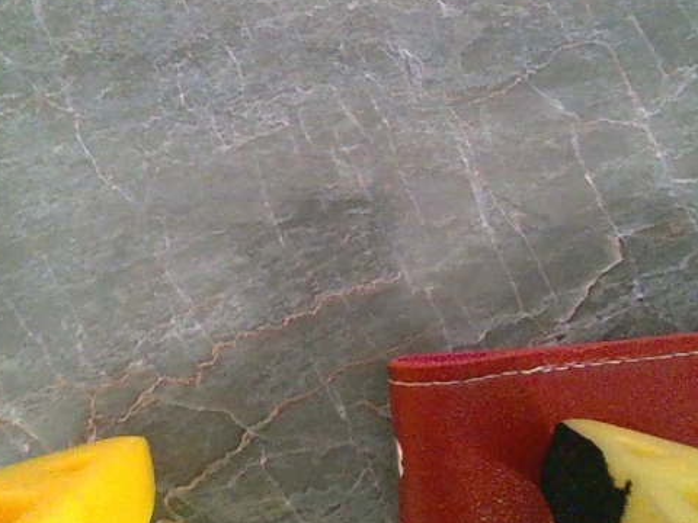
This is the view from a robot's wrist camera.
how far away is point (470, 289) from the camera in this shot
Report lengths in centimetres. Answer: 10.6 cm
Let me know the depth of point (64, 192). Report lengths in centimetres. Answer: 10.1 cm
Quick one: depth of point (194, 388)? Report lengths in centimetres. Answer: 10.3 cm
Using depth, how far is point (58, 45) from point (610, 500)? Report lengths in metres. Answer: 0.114 m
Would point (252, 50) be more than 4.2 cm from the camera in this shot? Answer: Yes
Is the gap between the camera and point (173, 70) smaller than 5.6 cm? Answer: No
